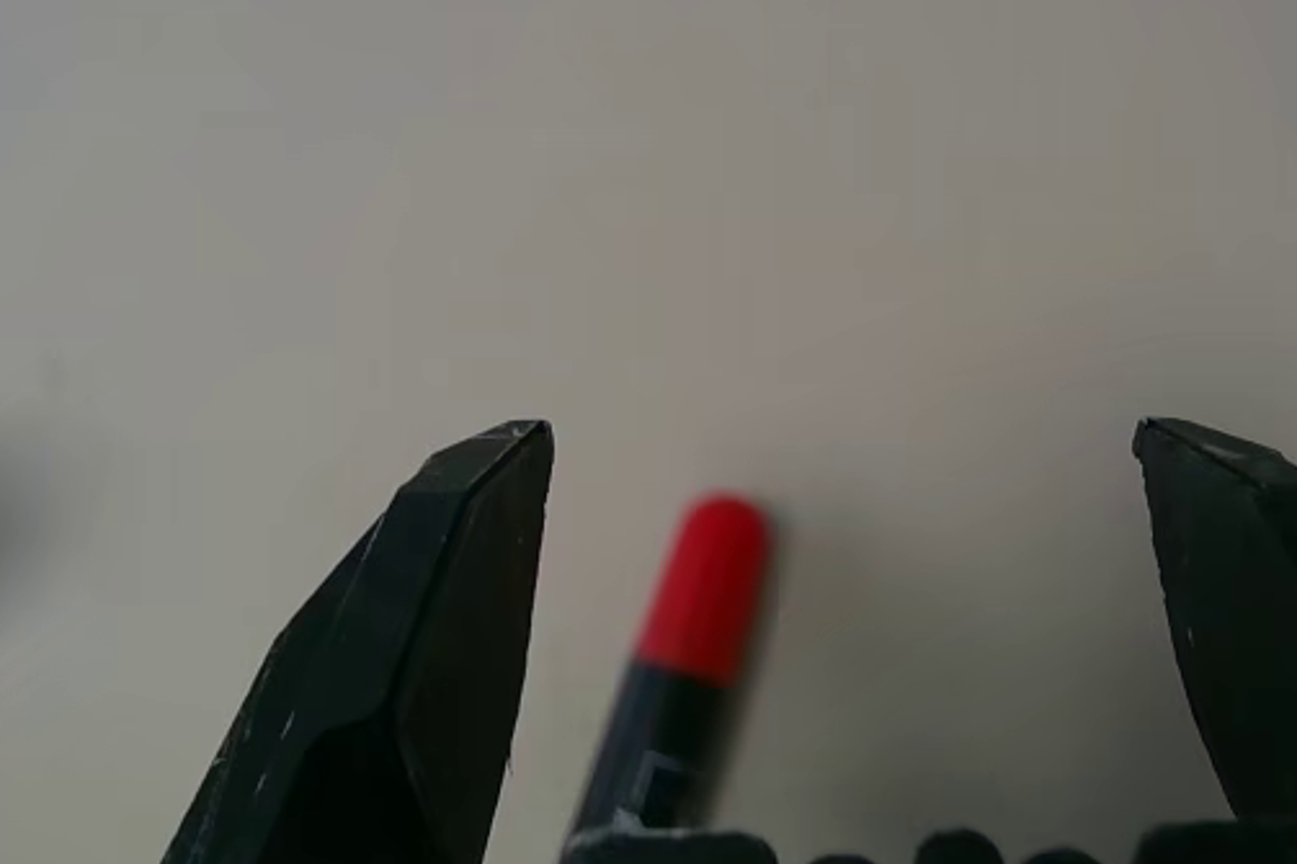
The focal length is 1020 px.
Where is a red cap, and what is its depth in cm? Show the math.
Position in the image: (694, 633)
Opposite edges: (683, 672), (736, 499)
Size in pixels = √((736 − 683)² + (672 − 499)²) = 181 px
True size ≈ 3.2 cm
Distance = focal length × true size / size in pixels = 1020 × 3.2 / 181 = 18.0 cm
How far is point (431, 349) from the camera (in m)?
0.215
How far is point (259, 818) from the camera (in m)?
0.067
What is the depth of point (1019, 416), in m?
0.194
